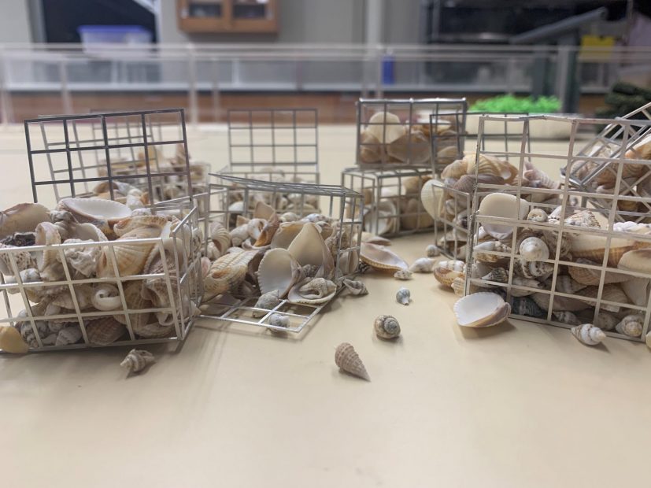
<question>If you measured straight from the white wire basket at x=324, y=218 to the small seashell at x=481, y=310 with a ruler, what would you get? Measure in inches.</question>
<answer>5.4 inches</answer>
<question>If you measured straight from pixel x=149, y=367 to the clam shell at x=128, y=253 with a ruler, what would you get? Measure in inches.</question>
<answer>2.6 inches</answer>
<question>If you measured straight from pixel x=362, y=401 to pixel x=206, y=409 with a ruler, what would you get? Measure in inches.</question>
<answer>3.3 inches</answer>
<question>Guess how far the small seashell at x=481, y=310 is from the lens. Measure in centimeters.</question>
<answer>44.6 centimeters</answer>
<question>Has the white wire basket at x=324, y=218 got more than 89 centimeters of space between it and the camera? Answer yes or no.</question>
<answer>no</answer>
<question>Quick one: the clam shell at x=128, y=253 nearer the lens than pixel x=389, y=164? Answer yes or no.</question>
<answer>yes</answer>
